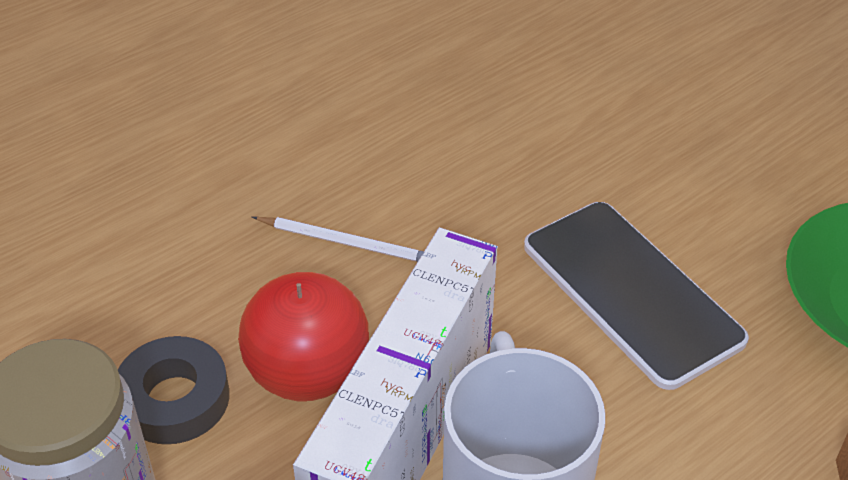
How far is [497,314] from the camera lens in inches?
30.95

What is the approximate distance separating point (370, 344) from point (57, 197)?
0.32 meters

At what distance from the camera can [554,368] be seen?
64.2cm

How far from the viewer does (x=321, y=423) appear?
61.5 centimetres

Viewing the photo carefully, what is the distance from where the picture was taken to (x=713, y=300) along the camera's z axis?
785mm

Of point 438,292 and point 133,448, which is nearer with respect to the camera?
point 133,448

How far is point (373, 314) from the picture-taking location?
2.578 feet

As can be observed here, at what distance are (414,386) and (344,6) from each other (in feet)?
1.56

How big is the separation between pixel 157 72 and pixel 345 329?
1.167 ft

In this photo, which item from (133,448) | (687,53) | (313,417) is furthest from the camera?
(687,53)

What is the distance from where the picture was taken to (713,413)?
2.404 feet

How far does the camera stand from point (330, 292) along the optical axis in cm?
70.8

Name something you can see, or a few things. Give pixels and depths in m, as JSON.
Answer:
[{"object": "mug", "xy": [522, 418], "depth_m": 0.682}]

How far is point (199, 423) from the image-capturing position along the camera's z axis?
2.337 ft

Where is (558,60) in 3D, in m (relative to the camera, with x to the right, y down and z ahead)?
(0.107, -0.143, 0.969)

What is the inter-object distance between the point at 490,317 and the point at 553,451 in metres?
0.10

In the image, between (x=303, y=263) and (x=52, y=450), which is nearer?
(x=52, y=450)

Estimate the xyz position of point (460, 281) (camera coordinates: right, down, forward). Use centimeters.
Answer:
(2.0, 2.3, 68.2)
